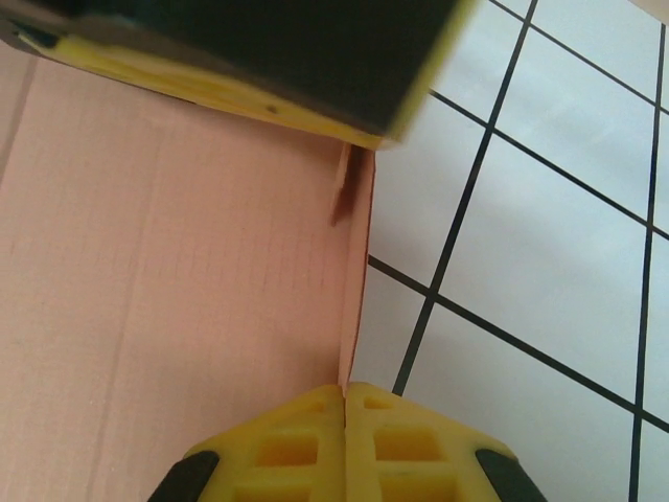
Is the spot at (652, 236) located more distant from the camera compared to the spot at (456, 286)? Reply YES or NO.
YES
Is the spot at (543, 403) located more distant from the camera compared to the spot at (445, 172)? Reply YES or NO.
NO
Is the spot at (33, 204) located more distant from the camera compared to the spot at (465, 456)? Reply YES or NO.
YES
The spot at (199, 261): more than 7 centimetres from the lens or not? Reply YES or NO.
YES
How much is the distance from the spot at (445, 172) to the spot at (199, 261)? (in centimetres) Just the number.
11.6
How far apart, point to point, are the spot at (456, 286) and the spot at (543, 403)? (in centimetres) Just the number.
5.5
